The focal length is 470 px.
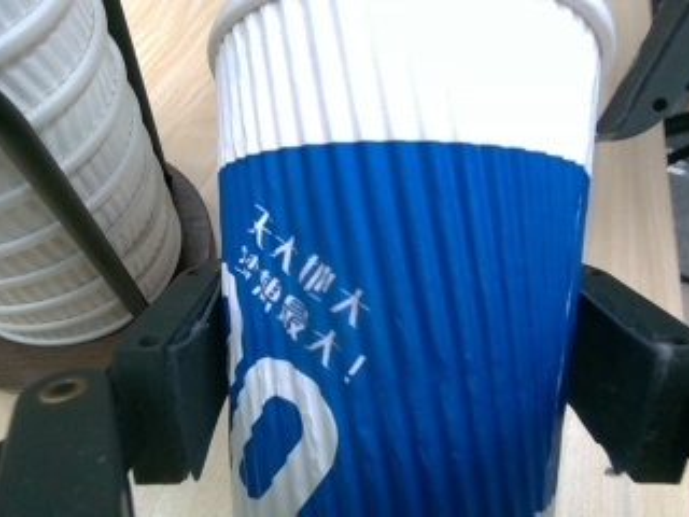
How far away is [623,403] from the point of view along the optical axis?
0.230 ft

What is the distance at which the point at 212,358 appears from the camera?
80 mm

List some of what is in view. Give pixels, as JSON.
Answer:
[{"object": "ribbed blue band", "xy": [405, 324]}]

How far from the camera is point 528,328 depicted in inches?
2.44

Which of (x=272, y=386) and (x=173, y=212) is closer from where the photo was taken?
(x=272, y=386)

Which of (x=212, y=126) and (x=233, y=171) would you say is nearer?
(x=233, y=171)

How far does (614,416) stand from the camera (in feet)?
0.237

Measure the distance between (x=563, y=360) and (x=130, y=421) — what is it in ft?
0.209

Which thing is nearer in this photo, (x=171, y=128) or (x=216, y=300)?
(x=216, y=300)

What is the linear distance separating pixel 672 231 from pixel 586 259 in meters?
0.059

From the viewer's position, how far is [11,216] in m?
0.102

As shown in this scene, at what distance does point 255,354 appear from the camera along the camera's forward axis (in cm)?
6.8

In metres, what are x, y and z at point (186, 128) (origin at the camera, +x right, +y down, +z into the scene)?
(-0.078, -0.065, 0.231)

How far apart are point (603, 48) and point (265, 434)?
75 mm

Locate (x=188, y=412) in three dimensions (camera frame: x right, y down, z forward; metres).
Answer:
(-0.024, 0.023, 0.070)

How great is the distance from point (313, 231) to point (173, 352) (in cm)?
2.7

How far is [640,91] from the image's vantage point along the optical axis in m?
0.113

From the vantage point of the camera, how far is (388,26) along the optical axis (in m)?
0.055
